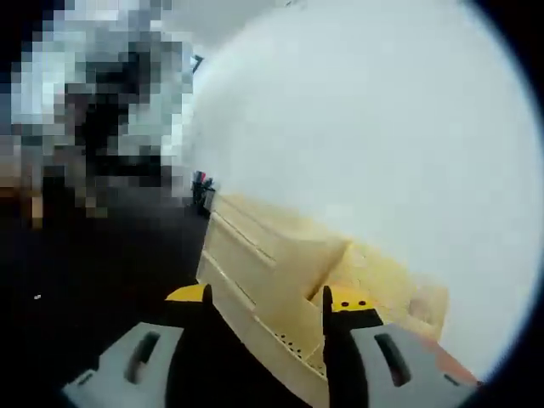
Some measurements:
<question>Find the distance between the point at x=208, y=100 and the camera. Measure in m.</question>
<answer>0.998 m.</answer>
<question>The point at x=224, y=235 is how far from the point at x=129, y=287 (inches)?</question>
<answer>6.2 in.</answer>
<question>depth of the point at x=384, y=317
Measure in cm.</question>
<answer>15.7 cm.</answer>
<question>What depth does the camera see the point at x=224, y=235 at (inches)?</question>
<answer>8.7 in.</answer>
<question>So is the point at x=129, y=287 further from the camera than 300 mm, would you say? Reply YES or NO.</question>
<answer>NO.</answer>
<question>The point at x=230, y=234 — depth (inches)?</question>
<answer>8.3 in.</answer>
